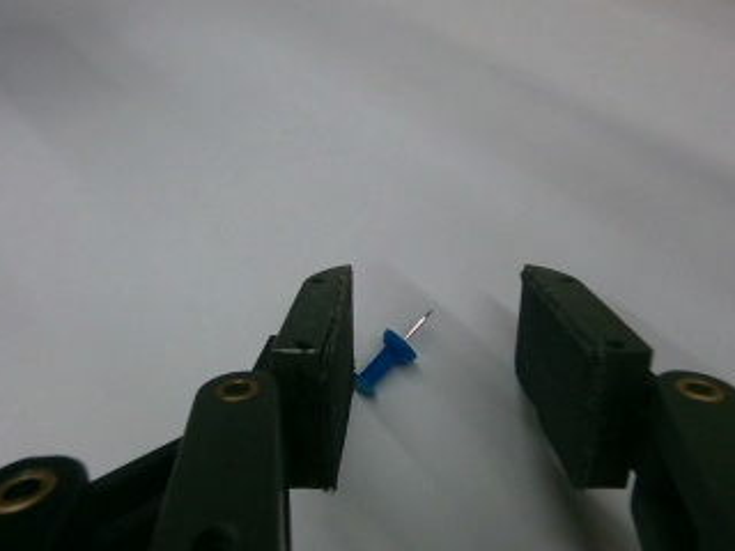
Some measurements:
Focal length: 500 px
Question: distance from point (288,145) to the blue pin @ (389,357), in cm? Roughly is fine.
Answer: 8 cm.

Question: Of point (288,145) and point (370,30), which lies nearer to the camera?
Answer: Point (288,145).

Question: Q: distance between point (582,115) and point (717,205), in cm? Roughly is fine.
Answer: 4 cm.

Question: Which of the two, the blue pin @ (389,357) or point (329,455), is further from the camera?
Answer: The blue pin @ (389,357).

